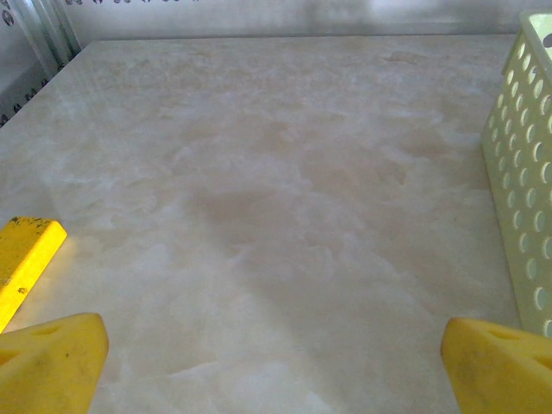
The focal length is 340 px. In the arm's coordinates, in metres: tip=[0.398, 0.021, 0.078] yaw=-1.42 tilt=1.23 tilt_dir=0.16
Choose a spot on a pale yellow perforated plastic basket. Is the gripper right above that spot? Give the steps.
Pale yellow perforated plastic basket: at (516, 135)
Spot straight below the gripper: (274, 401)
Error right in the picture ≈ 0.135 m
Error up in the picture ≈ 0.121 m
Picture right, in the arm's axes = (cos(yaw), sin(yaw)) = (cos(-1.42), sin(-1.42)) = (0.150, -0.989)
Picture up, in the arm's axes = (-sin(yaw), cos(yaw)) = (0.989, 0.150)
Move = error right × picture right + error up × picture up = 0.135 × (0.150, -0.989) + 0.121 × (0.989, 0.150) = (0.140, -0.115) m
New position = tip + move = (0.398, 0.021) + (0.140, -0.115) = (0.538, -0.094) m
Length of the move = √(0.140² + (-0.115)²) = 0.181 m
Lined up (within 0.02 m)? 0.181 ≥ 0.02, so no
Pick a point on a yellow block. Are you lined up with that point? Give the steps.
Yellow block: at (29, 241)
Spot straight below the gripper: (274, 401)
Error right in the picture ≈ -0.136 m
Error up in the picture ≈ 0.075 m
Picture right, in the arm's axes = (cos(yaw), sin(yaw)) = (cos(-1.42), sin(-1.42)) = (0.150, -0.989)
Picture up, in the arm's axes = (-sin(yaw), cos(yaw)) = (0.989, 0.150)
Move = error right × picture right + error up × picture up = -0.136 × (0.150, -0.989) + 0.075 × (0.989, 0.150) = (0.054, 0.146) m
New position = tip + move = (0.398, 0.021) + (0.054, 0.146) = (0.452, 0.167) m
Length of the move = √(0.054² + 0.146²) = 0.156 m
Lined up (within 0.02 m)? 0.156 ≥ 0.02, so no
